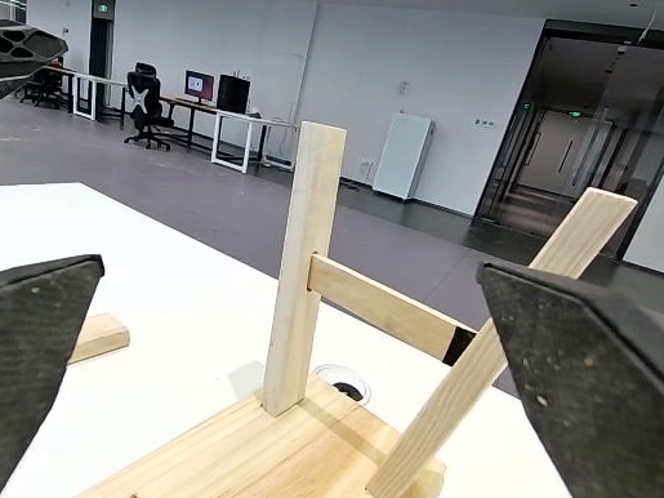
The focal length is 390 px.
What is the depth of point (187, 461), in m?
0.244
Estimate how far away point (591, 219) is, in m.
0.182
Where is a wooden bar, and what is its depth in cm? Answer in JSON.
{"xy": [419, 325], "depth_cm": 23.8}
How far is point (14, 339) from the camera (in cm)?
6.4
